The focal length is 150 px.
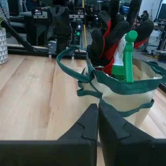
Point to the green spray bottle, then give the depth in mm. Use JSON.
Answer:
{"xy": [128, 60], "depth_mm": 220}

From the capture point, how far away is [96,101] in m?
0.252

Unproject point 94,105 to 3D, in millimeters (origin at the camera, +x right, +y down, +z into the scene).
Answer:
(8, 15, 100)

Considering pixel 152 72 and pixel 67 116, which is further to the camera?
pixel 67 116

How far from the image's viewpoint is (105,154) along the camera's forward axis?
8.4 cm

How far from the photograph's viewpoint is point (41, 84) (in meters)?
0.472

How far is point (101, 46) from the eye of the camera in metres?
0.257

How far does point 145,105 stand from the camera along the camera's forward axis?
0.729ft

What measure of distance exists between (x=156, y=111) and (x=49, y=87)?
31.7 cm

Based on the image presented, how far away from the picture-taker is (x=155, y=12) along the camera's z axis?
4.505m

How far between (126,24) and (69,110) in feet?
0.771

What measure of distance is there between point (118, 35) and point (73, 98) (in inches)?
9.20

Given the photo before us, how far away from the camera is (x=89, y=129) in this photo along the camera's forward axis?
2.57 inches

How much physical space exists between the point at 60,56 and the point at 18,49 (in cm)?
49.9

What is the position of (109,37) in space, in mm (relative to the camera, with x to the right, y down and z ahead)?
(44, -76, 249)

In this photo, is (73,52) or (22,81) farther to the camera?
(73,52)

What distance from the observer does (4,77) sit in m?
0.488

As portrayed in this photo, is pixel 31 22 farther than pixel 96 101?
Yes
